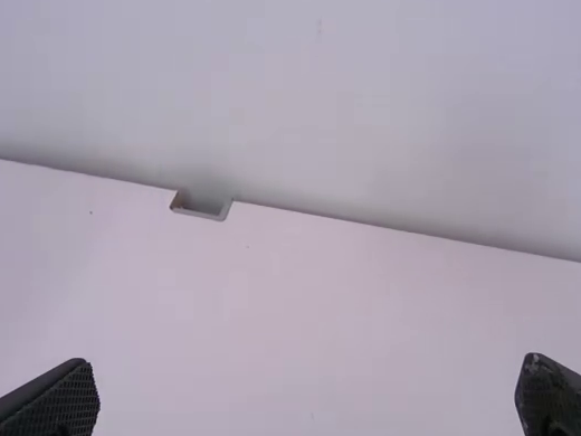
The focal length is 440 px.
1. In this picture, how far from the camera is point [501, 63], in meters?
Point [501, 63] sits about 0.331 meters away.
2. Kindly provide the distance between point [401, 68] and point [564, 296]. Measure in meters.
The distance is about 0.272 meters.
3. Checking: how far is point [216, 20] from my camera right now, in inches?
About 14.3 inches from the camera.
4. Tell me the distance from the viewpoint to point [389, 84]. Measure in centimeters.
That's 36.7 centimeters.
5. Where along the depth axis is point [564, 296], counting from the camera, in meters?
About 0.415 meters.
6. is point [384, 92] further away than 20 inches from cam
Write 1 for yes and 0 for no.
0
